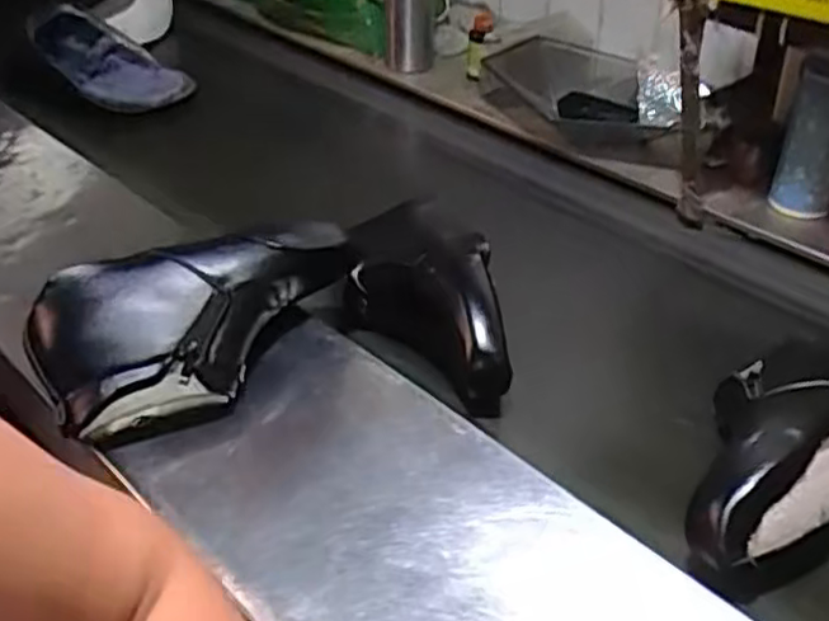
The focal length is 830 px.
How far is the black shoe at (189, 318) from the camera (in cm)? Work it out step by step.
Edges: (27, 359), (355, 261)
True span across the view ≈ 28.5 cm
Span in the image = sqrt((355 - 27)^2 + (359 - 261)^2) = 342 px
Depth = focal length * true span / span in the image = 830 * 28.5 / 342 = 69.2 cm
